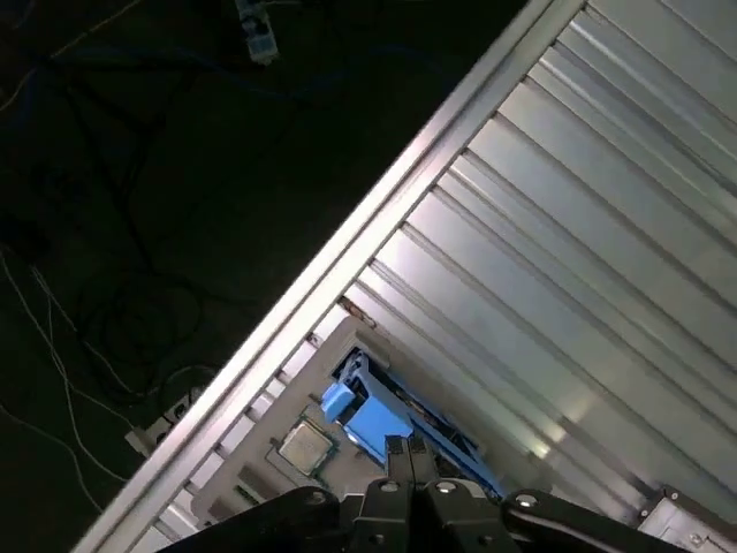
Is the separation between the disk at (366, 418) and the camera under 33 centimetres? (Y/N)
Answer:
Y
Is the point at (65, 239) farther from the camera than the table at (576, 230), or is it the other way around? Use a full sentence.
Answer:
Out of the point at (65, 239) and the table at (576, 230), the one further from the camera is the point at (65, 239).
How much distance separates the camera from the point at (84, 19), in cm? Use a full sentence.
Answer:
The distance from the camera to the point at (84, 19) is 118.3 centimetres.
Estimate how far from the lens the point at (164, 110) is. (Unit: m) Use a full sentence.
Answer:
The point at (164, 110) sits 1.191 metres from the camera.
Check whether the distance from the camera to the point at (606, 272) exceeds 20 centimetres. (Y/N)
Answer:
Y
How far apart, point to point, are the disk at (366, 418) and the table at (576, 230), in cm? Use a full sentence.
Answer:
The straight-line distance between the disk at (366, 418) and the table at (576, 230) is 25.5 centimetres.
